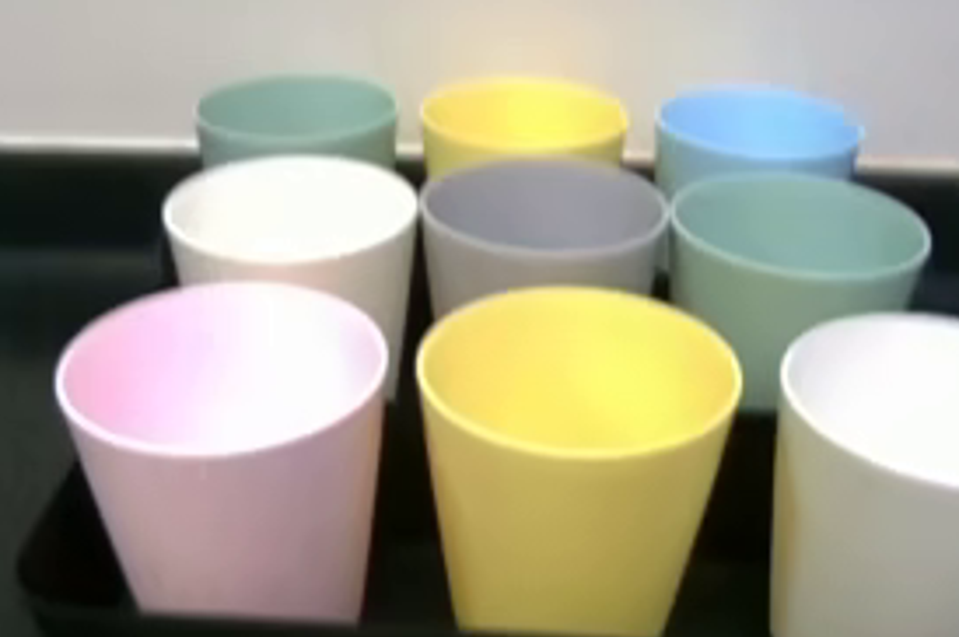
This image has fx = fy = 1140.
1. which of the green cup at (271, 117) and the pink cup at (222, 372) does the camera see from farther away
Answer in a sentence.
Out of the green cup at (271, 117) and the pink cup at (222, 372), the one further from the camera is the green cup.
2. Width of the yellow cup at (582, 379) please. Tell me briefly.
The width of the yellow cup at (582, 379) is 0.065 m.
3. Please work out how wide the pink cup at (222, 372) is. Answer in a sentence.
The real-world width of the pink cup at (222, 372) is close to 0.066 m.
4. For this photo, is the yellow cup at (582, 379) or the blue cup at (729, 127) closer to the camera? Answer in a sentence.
Out of the yellow cup at (582, 379) and the blue cup at (729, 127), closest to the camera is the yellow cup.
